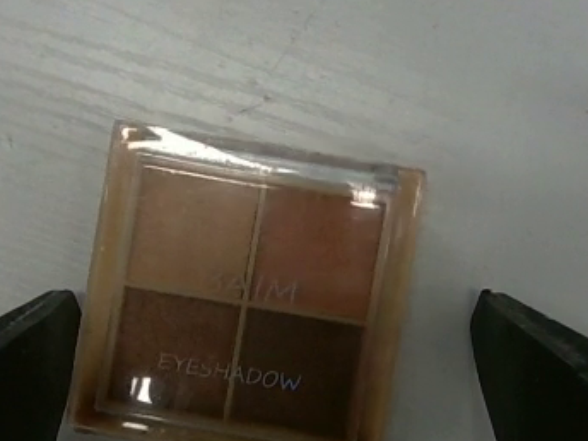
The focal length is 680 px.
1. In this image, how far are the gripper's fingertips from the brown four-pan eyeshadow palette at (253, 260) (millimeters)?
13 millimeters
